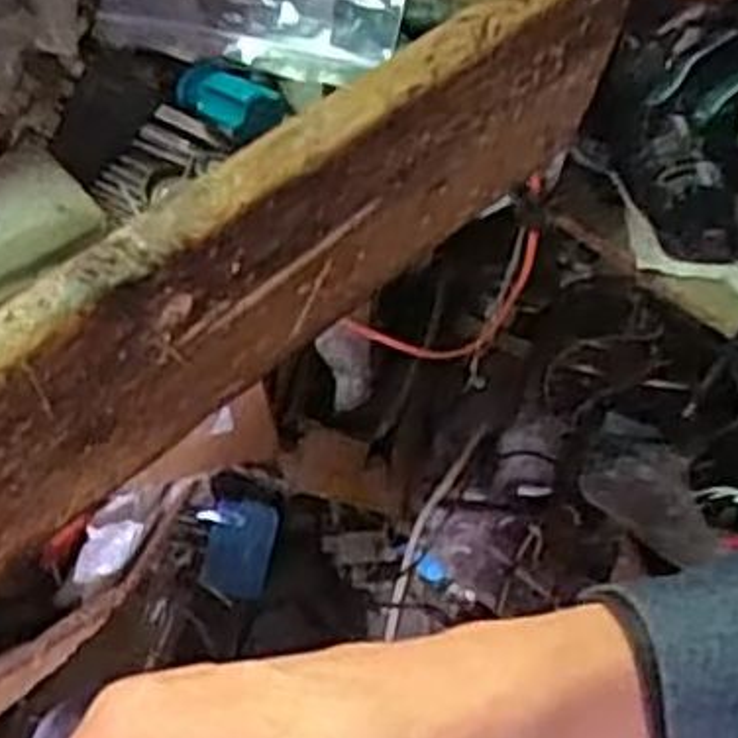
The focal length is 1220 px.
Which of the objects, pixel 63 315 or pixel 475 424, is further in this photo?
pixel 475 424

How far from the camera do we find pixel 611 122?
787mm

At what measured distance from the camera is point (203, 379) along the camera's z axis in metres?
0.459

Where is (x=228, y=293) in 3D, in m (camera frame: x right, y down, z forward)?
(-0.050, -0.027, 0.428)

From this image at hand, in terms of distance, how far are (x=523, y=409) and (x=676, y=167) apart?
317 millimetres

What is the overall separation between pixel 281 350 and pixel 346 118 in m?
0.111

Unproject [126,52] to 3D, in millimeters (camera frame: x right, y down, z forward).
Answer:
(-115, -151, 565)

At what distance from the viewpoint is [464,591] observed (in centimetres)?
109.8

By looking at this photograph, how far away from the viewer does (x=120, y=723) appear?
31.7cm

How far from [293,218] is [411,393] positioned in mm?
613

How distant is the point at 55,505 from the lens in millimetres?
441

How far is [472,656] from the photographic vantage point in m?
0.335

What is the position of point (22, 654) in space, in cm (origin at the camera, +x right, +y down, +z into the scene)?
(-21.8, 17.9, 75.6)

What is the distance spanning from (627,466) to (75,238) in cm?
51.7

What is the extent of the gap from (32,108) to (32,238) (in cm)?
11.0

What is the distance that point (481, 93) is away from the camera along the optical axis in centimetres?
47.4

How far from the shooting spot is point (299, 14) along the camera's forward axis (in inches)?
21.01

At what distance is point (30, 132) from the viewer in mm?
532

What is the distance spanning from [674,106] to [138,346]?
19.18 inches
